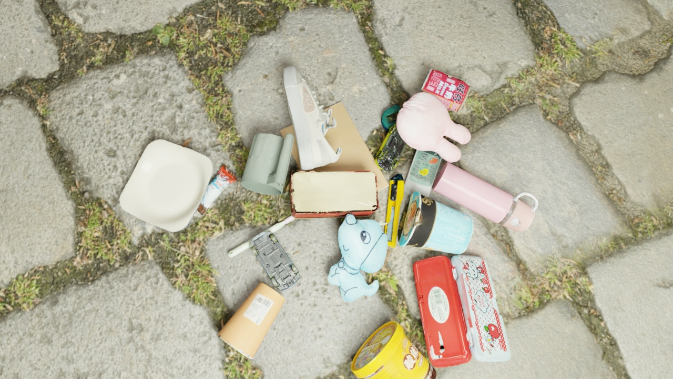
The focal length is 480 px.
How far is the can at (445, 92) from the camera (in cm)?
101.9
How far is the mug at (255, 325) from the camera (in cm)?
89.0
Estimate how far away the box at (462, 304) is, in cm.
88.8
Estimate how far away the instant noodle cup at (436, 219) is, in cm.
93.4
